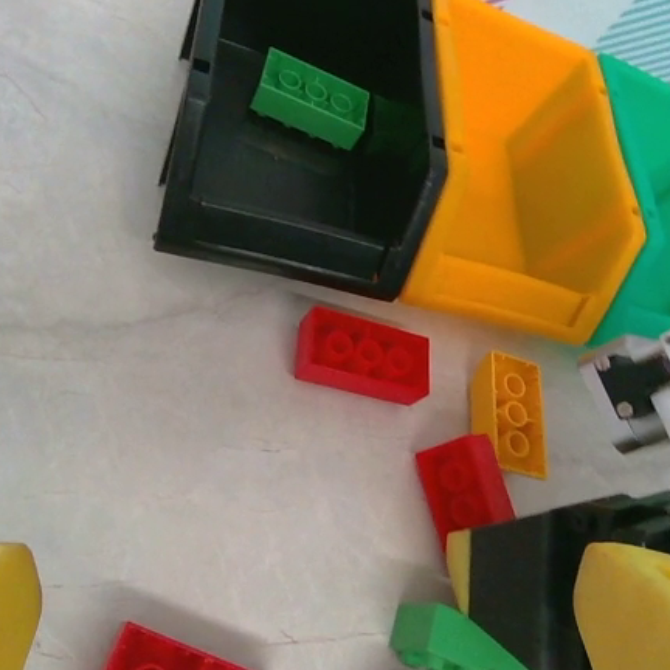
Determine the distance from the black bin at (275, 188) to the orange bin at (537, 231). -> approx. 17.0 cm
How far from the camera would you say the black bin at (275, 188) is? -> approx. 33.5 cm
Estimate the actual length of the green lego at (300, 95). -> approx. 6.4 cm
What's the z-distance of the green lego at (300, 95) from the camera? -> approx. 34.8 cm
